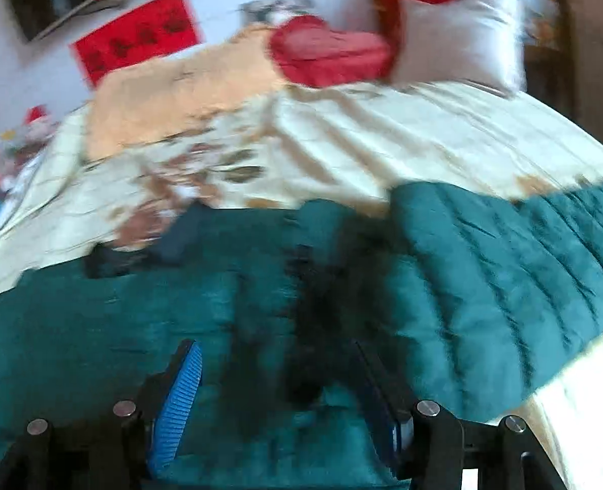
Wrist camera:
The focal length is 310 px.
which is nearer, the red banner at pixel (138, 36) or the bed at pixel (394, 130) The bed
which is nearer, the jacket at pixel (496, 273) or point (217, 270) The jacket at pixel (496, 273)
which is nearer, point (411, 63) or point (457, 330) Point (457, 330)
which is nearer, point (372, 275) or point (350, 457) Point (350, 457)
